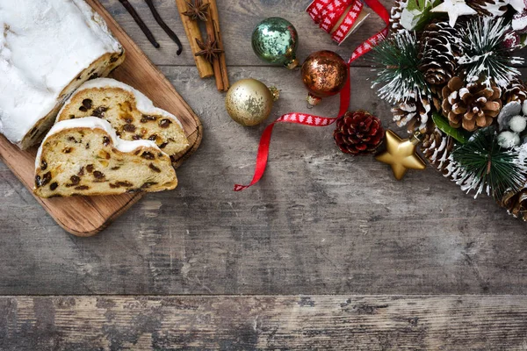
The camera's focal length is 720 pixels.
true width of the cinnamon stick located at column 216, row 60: 1.2cm.
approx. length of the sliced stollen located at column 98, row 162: 12.1cm.
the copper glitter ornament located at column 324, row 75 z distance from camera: 63.9cm.
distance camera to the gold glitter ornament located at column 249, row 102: 63.8cm.
